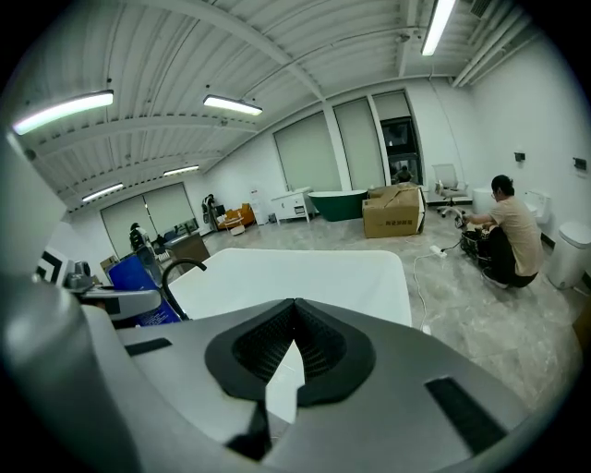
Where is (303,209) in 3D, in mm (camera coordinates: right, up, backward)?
(153, 608, -3311)

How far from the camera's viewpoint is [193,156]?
3.51 m

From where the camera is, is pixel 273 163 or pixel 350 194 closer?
pixel 350 194

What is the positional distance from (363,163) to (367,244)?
208.0cm

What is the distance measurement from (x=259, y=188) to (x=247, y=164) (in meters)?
0.93

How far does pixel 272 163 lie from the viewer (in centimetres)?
369.9

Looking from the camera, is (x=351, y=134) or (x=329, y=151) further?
(x=329, y=151)

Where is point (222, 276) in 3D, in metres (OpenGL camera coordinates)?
(-0.689, -0.388, -1.170)

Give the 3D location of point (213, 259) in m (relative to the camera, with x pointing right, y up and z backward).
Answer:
(-0.766, -0.227, -1.169)

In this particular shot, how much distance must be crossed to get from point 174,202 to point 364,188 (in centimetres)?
679.3

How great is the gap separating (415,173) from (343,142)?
1.73 m

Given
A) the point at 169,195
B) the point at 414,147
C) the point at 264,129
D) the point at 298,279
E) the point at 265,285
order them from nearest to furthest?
the point at 298,279 → the point at 265,285 → the point at 414,147 → the point at 264,129 → the point at 169,195

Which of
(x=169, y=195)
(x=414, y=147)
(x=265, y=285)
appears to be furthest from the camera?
(x=169, y=195)

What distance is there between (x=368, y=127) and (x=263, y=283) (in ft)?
11.46

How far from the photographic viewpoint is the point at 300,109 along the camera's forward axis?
257.4cm

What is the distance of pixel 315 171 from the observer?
336.0 cm

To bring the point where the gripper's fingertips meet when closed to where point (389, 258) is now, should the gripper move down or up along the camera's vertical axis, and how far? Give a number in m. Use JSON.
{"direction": "down", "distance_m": 0.058}

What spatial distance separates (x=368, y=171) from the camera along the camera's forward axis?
2787 millimetres

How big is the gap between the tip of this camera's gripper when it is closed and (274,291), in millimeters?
1045

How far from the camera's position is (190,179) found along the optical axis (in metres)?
4.99

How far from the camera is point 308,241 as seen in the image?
2.35m

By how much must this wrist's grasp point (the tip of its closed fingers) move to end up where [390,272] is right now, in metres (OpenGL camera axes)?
(0.426, -0.120, -0.444)

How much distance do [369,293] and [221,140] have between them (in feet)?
16.18

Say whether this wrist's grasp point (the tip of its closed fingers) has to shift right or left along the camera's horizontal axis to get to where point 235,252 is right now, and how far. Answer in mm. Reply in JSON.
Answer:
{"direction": "left", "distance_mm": 550}

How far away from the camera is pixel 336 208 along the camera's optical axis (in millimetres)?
2749

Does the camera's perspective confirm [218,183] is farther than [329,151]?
Yes

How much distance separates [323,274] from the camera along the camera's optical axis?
81.1cm
